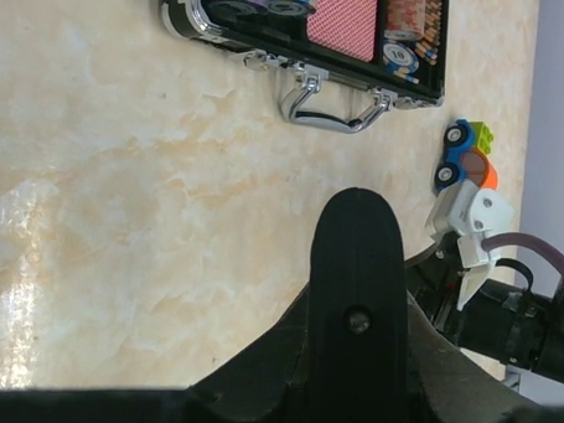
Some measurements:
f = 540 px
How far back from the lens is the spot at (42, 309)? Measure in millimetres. Roughly 273mm.
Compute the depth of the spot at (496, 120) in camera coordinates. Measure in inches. 28in from the camera.
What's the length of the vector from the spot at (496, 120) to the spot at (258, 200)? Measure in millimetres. 472mm or so.
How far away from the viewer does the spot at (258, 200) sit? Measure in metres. It's about 0.38m away.
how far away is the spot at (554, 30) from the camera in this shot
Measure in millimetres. 869mm from the camera.
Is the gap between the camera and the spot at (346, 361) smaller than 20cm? Yes
